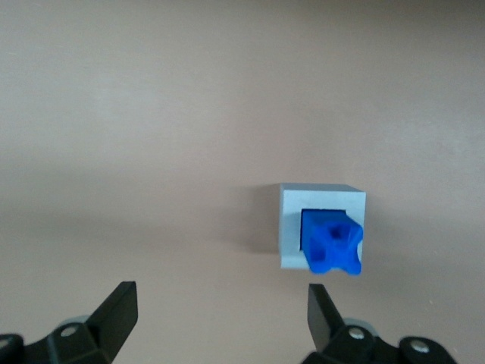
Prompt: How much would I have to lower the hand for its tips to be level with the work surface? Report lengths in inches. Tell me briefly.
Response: The tips are 10 inches up.

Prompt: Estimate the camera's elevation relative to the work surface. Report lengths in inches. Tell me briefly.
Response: It's 16 inches up.

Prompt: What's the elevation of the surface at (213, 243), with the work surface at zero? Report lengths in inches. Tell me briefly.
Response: Its height is 0 inches.

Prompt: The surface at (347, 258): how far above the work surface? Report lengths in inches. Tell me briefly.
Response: Its height is 6 inches.

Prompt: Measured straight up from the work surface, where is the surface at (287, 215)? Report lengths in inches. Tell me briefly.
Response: It's 3 inches up.

